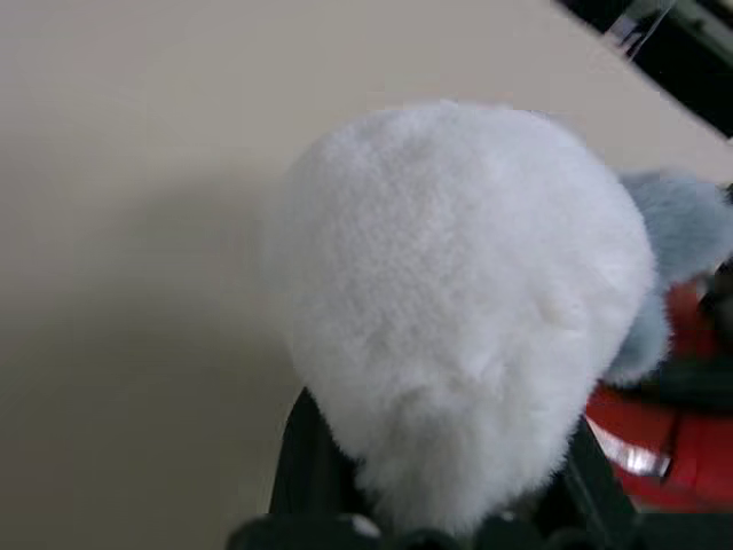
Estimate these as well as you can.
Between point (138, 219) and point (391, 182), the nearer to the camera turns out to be point (391, 182).
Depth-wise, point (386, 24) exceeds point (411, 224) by 8.9in.
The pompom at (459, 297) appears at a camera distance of 2.3in.
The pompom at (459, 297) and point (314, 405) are 1.1in apart.
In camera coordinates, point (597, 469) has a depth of 2.4in.
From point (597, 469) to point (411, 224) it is 1.7in.
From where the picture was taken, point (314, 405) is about 2.7in away.
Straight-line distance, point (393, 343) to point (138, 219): 5.0in.
